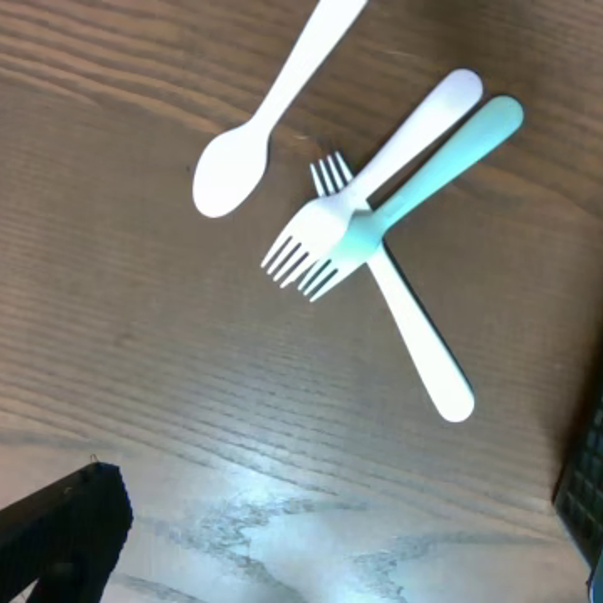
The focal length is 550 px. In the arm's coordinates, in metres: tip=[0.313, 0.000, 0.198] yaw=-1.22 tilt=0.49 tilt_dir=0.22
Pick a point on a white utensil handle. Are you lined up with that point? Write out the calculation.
White utensil handle: at (446, 384)
Going straight down, the gripper lands at: (345, 372)
Error right in the picture ~ 0.056 m
Error up in the picture ~ -0.006 m
Picture right, in the arm's axes = (cos(yaw), sin(yaw)) = (cos(-1.22), sin(-1.22)) = (0.344, -0.939)
Picture up, in the arm's axes = (-sin(yaw), cos(yaw)) = (0.939, 0.344)
Move = error right * picture right + error up * picture up = 0.056 * (0.344, -0.939) + (-0.006) * (0.939, 0.344) = (0.014, -0.055) m
Target = tip + move = (0.313, 0.000) + (0.014, -0.055) = (0.327, -0.055) m
Distance to move = sqrt(0.014**2 + (-0.055)**2) = 0.057 m
Lined up (within 0.02 m)? 0.057 >= 0.02, so no
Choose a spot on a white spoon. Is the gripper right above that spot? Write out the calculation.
White spoon: at (230, 168)
Going straight down, the gripper lands at: (345, 372)
Error right in the picture ~ -0.065 m
Error up in the picture ~ 0.111 m
Picture right, in the arm's axes = (cos(yaw), sin(yaw)) = (cos(-1.22), sin(-1.22)) = (0.344, -0.939)
Picture up, in the arm's axes = (-sin(yaw), cos(yaw)) = (0.939, 0.344)
Move = error right * picture right + error up * picture up = -0.065 * (0.344, -0.939) + 0.111 * (0.939, 0.344) = (0.082, 0.099) m
Target = tip + move = (0.313, 0.000) + (0.082, 0.099) = (0.395, 0.099) m
Distance to move = sqrt(0.082**2 + 0.099**2) = 0.129 m
Lined up (within 0.02 m)? 0.129 >= 0.02, so no
